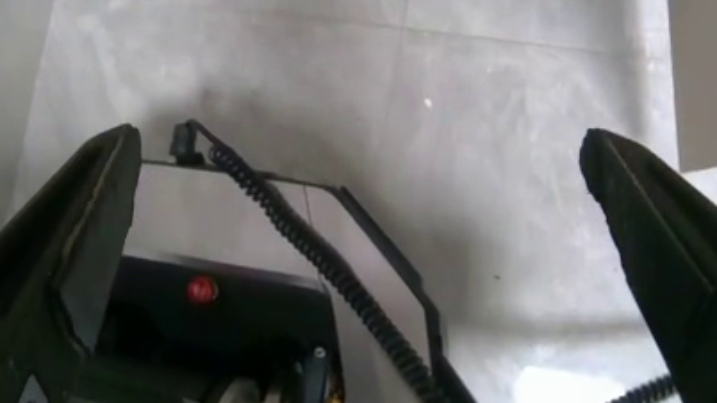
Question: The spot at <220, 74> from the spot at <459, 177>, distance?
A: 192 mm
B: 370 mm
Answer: B

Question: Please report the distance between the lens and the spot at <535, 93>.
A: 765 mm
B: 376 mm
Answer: A

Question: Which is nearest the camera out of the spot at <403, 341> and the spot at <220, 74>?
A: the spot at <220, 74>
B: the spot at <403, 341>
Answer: B

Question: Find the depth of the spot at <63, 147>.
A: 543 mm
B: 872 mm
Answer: B

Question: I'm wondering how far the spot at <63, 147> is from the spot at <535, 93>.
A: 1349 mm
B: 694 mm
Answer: B

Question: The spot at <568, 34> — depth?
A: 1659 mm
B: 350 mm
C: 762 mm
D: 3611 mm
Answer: C

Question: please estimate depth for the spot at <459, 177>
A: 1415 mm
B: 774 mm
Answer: B

